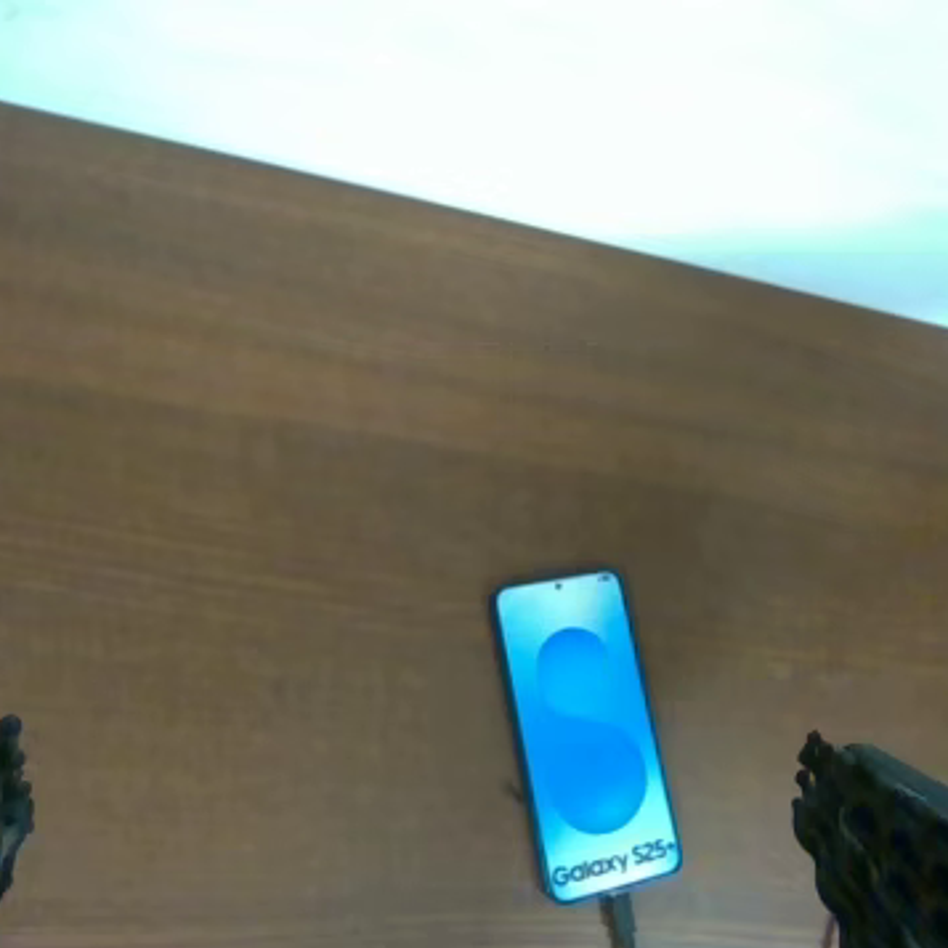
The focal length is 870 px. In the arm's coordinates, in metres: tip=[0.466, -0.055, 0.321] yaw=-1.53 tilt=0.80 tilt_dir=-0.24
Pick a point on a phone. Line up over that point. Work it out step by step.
Phone: at (606, 840)
Spot straight below the gripper: (227, 754)
Offset right in the picture ~ 0.190 m
Offset up in the picture ~ -0.040 m
Picture right, in the arm's axes = (cos(yaw), sin(yaw)) = (cos(-1.53), sin(-1.53)) = (0.041, -0.999)
Picture up, in the arm's axes = (-sin(yaw), cos(yaw)) = (0.999, 0.041)
Move = offset right * picture right + offset up * picture up = 0.190 * (0.041, -0.999) + (-0.040) * (0.999, 0.041) = (-0.032, -0.191) m
Target = tip + move = (0.466, -0.055) + (-0.032, -0.191) = (0.434, -0.246) m
Length of the move = sqrt((-0.032)**2 + (-0.191)**2) = 0.194 m
Lined up to begin with (within 0.02 m)? 0.194 >= 0.02, so no
